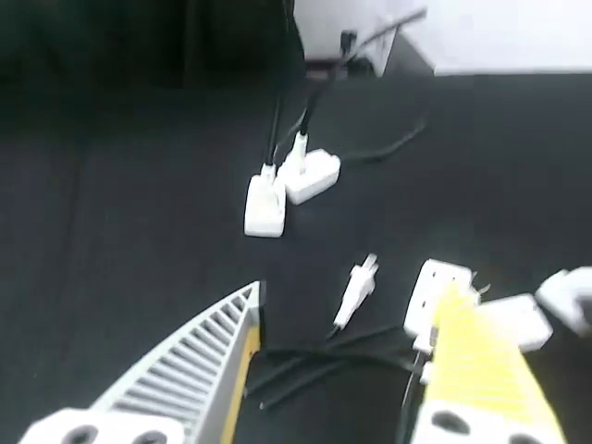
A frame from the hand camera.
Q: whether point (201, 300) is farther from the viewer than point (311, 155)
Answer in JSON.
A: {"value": false}
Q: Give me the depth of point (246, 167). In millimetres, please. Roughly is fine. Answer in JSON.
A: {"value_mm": 359}
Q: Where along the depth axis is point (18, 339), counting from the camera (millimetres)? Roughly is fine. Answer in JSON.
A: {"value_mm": 257}
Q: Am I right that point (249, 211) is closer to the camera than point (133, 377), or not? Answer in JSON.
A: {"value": false}
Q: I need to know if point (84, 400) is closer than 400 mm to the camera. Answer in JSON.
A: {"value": true}
